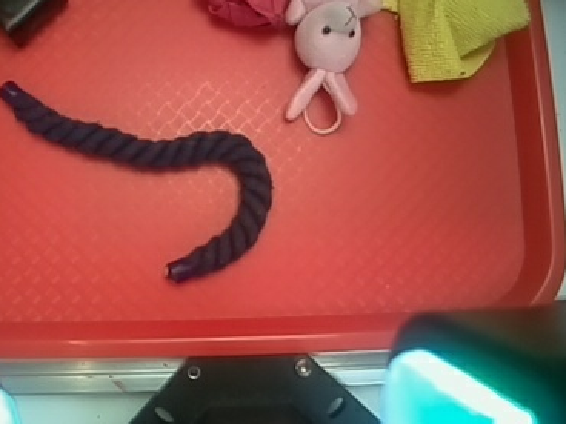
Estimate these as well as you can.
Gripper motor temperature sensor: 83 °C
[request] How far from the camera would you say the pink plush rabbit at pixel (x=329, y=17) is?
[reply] 28 cm.
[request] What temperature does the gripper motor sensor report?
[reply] 83 °C
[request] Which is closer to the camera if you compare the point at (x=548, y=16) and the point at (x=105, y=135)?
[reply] The point at (x=105, y=135).
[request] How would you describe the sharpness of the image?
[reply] Slightly soft and grainy
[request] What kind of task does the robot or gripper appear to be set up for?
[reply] Picking up or sorting objects
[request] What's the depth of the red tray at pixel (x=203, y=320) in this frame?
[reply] 28 cm.
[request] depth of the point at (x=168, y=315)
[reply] 28 cm.
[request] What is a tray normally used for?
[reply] A tray is normally used for holding or carrying items.
